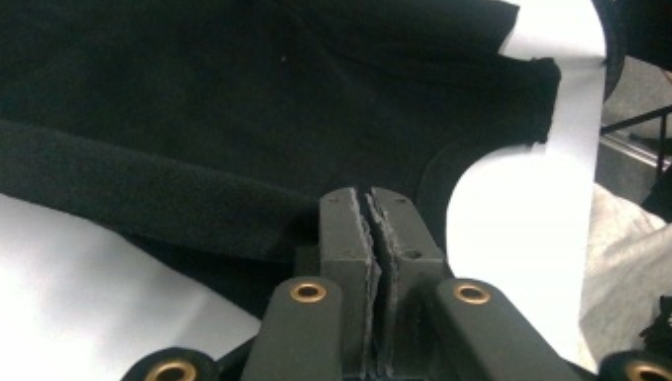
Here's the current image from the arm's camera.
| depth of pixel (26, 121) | 0.187m. |
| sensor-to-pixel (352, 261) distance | 0.083m. |
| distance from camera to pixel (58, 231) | 0.165m. |
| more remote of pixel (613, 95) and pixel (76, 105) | Pixel (613, 95). |
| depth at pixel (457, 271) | 0.185m. |
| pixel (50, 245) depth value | 0.161m. |
